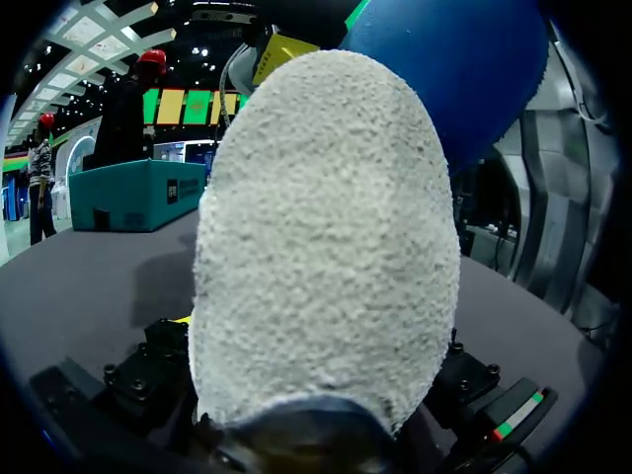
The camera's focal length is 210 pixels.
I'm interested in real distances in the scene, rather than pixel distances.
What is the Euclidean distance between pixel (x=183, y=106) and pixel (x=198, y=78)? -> 32.6 inches.
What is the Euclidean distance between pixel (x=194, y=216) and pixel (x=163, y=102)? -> 218.7 inches.
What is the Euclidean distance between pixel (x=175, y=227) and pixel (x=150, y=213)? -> 2.5 inches.
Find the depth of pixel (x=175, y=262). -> 8.8 inches.
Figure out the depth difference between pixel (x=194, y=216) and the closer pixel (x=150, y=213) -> 6.1 inches.
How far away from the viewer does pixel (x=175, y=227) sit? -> 14.4 inches.
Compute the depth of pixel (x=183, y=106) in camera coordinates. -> 146.4 inches.
